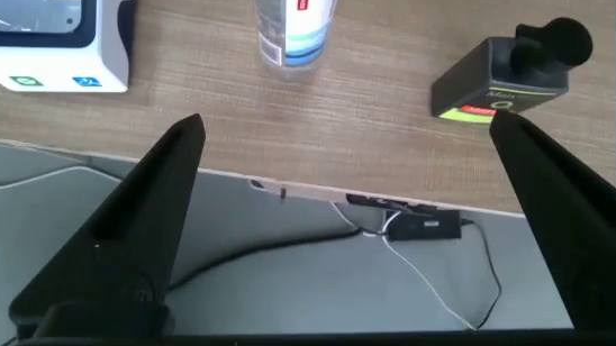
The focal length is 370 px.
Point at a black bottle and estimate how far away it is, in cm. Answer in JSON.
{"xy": [509, 76], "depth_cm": 24.8}
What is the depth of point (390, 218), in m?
1.045
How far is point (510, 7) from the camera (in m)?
0.378
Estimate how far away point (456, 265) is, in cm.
105.4
